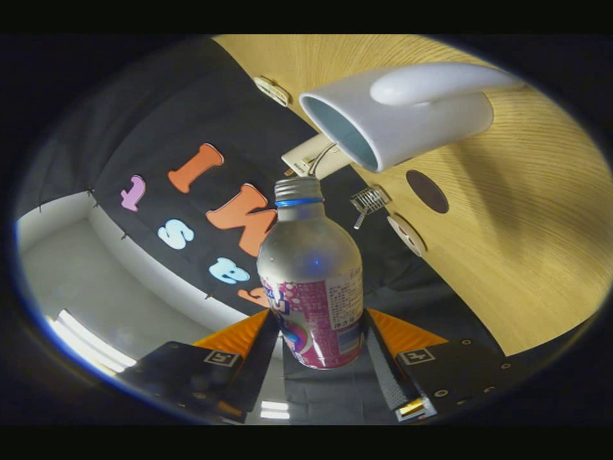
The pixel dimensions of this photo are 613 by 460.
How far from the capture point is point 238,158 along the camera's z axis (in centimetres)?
78.5

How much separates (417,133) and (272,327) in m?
0.163

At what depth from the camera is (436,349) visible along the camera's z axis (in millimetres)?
63

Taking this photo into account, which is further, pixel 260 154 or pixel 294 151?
pixel 260 154

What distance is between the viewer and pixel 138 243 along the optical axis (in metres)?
0.955

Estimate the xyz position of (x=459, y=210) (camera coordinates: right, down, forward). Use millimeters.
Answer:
(226, -36, 250)

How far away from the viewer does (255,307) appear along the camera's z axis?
1362mm

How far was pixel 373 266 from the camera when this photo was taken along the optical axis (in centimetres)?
125.6

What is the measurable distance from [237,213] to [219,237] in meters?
0.189

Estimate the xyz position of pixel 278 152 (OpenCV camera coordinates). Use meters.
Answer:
(-0.114, -0.362, 0.792)

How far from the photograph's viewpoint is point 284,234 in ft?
0.364

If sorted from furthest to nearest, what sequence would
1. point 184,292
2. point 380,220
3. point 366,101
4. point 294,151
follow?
point 184,292 → point 380,220 → point 294,151 → point 366,101

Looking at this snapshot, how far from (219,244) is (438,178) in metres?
1.022

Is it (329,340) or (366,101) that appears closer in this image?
(366,101)

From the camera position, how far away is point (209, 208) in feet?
2.949

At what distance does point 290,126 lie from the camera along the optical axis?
2.399 feet

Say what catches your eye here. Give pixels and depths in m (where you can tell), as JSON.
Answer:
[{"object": "cup", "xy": [403, 121], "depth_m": 0.082}, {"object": "dark round coaster", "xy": [428, 190], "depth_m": 0.308}, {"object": "wooden table", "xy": [537, 210]}]

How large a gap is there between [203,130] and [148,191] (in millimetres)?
443
